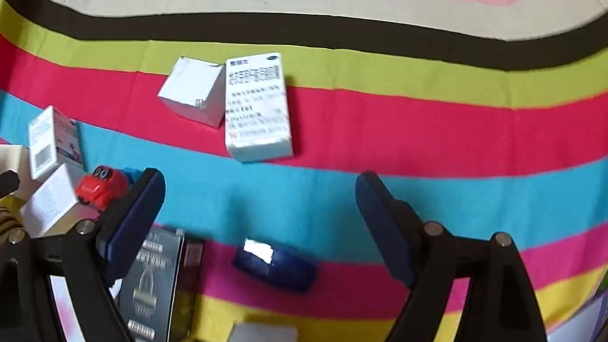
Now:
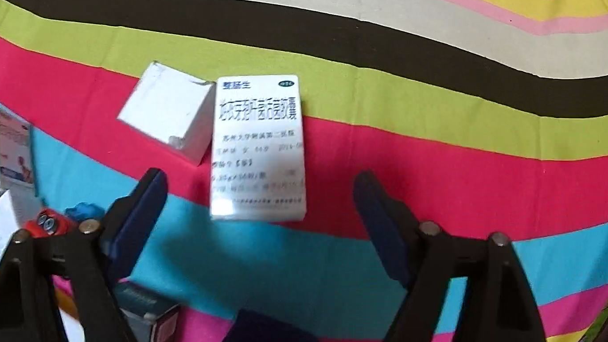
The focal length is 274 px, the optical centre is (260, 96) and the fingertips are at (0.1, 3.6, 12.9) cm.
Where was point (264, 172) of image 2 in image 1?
[260, 113]
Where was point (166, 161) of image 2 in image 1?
[192, 128]
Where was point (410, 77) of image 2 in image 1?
[376, 52]
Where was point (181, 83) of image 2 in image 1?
[201, 67]
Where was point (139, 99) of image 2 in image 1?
[172, 81]
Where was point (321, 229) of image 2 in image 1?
[311, 164]
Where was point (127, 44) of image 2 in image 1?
[157, 52]
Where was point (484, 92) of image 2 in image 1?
[446, 57]
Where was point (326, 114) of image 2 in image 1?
[309, 84]
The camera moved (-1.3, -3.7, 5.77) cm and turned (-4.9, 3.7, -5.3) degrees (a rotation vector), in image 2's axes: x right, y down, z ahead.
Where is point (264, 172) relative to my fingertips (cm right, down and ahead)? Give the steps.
Same point in image 1: (260, 113)
Lens distortion: small
Without the rotation = (260, 113) rotated by (4.9, -3.7, 5.3) degrees = (242, 89)
Shift in y = 89 - 172 = -83 px
Pixels from centre = 89 - 96 = -7 px
Depth = (focal length · move down - pixels from centre · move ahead) / shift = (274 · (-3.7) - (-7) · 5.77) / (-83) = (-1013.8 - (-40.39)) / (-83) = -973.41 / (-83) = 11.7 cm
Right of the camera ≈ 0.2 cm
Down from the camera ≈ 3.4 cm
From the fingertips = (right, down, depth) - fingertips = (0.2, 3.4, 11.7) - (0.1, 3.6, 12.9) = (0.1, -0.2, -1.2) cm
If I closed now, would that point be between the fingertips? yes
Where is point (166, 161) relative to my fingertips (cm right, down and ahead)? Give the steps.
Same point in image 1: (192, 128)
Lens distortion: small
Without the rotation = (192, 128) rotated by (4.9, -3.7, 5.3) degrees = (172, 98)
Shift in y = 98 - 161 = -63 px
Pixels from centre = 98 - 96 = 2 px
Depth = (focal length · move down - pixels from centre · move ahead) / shift = (274 · (-3.7) - 2 · 5.77) / (-63) = (-1013.8 - 11.54) / (-63) = -1025.34 / (-63) = 16.3 cm
Right of the camera ≈ -6.0 cm
Down from the camera ≈ 4.1 cm
From the fingertips = (right, down, depth) - fingertips = (-6.0, 4.1, 16.3) - (0.1, 3.6, 12.9) = (-6.1, 0.5, 3.4) cm
If I closed now, would that point be between the fingertips? no
